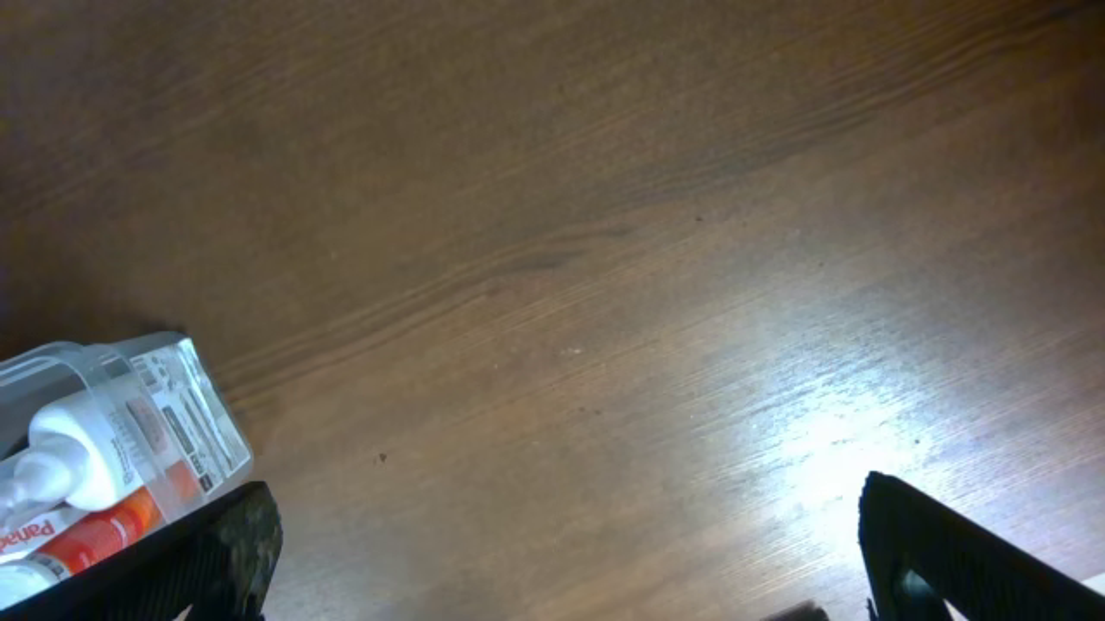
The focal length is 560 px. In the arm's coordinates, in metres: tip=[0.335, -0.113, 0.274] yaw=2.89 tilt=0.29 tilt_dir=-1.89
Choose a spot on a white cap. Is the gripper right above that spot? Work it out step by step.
White cap: pixel (52, 464)
Spot straight below the gripper: (542, 300)
Error right in the picture ≈ -0.241 m
Error up in the picture ≈ -0.067 m
Picture right, in the arm's axes = (cos(yaw), sin(yaw)) = (cos(2.89), sin(2.89)) = (-0.969, 0.249)
Picture up, in the arm's axes = (-sin(yaw), cos(yaw)) = (-0.249, -0.969)
Move = error right × picture right + error up × picture up = -0.241 × (-0.969, 0.249) + (-0.067) × (-0.249, -0.969) = (0.250, 0.005) m
Goal = tip + move = (0.335, -0.113) + (0.250, 0.005) = (0.585, -0.108) m
Distance to move = √(0.250² + 0.005²) = 0.250 m
Lined up (within 0.02 m)? 0.250 ≥ 0.02, so no
